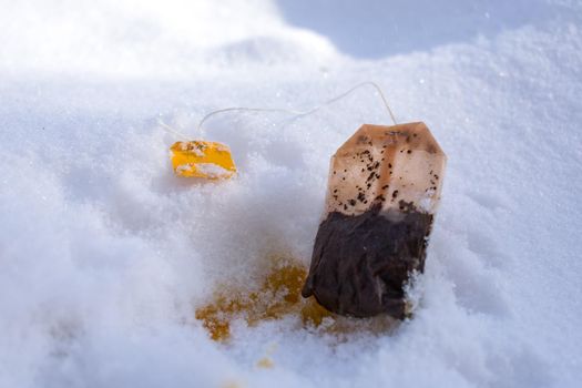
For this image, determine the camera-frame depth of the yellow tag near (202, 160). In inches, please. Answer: The camera is 13.1 in from the yellow tag near (202, 160).
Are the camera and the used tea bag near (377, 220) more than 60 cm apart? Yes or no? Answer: No.
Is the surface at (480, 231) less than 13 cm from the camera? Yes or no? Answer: No.
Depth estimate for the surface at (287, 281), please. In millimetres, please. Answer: Roughly 312 mm from the viewpoint.
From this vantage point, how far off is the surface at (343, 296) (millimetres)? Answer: Maybe 294 mm.
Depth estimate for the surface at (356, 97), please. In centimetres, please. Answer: It's about 38.2 cm away.
